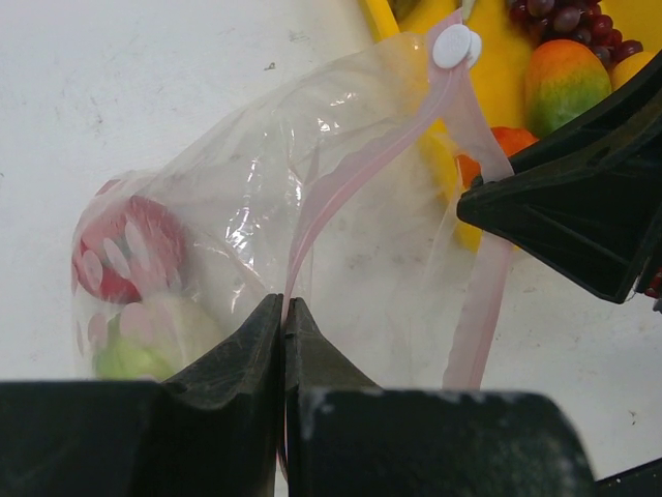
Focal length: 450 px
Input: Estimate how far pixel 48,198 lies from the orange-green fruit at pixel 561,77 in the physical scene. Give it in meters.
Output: 0.435
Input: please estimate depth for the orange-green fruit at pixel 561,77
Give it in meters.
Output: 0.364
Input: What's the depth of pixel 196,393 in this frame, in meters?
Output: 0.070
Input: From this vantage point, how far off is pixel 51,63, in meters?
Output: 0.391
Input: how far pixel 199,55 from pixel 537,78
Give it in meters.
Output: 0.292
